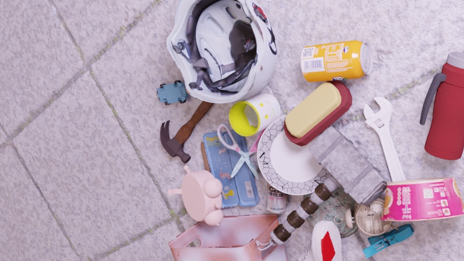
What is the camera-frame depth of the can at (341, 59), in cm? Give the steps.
Edge pixels: (300, 63), (372, 56)
Real size parallel to the image plane ≈ 15.4 cm
Size in pixels = √((372 - 300)² + (63 - 56)²) = 72 px
Focal length ≈ 510 px
Depth = focal length · real size / size in pixels = 510 · 15.4 / 72 = 109.1 cm
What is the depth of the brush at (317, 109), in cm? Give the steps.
Edge pixels: (287, 138), (346, 86)
Real size parallel to the image plane ≈ 17.2 cm
Size in pixels = √((346 - 287)² + (138 - 86)²) = 79 px
Depth = focal length · real size / size in pixels = 510 · 17.2 / 79 = 111.0 cm
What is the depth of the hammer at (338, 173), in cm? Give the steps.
Edge pixels: (259, 249), (362, 154)
Real size parallel to the image plane ≈ 31.1 cm
Size in pixels = √((362 - 259)² + (249 - 154)²) = 140 px
Depth = focal length · real size / size in pixels = 510 · 31.1 / 140 = 113.3 cm
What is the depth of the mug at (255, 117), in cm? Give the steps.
Edge pixels: (229, 123), (280, 105)
Real size parallel to the image plane ≈ 12.6 cm
Size in pixels = √((280 - 229)² + (123 - 105)²) = 54 px
Depth = focal length · real size / size in pixels = 510 · 12.6 / 54 = 119.0 cm
